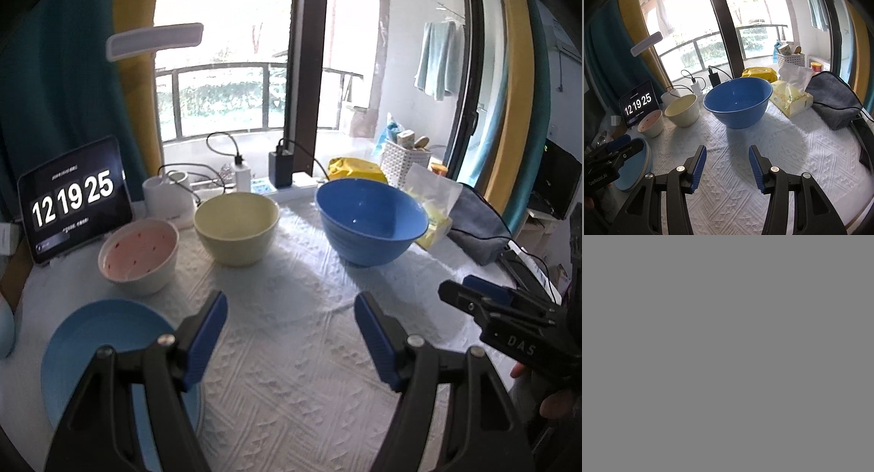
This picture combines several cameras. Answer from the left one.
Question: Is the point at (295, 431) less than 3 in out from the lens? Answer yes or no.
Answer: no

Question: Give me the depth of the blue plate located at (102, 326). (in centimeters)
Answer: 17.6 cm

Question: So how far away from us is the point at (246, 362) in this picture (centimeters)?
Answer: 20.5 cm

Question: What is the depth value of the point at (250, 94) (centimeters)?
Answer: 165.1 cm

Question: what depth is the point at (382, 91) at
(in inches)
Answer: 72.1 in

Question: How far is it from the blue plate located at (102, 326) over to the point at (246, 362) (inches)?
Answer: 6.6 in

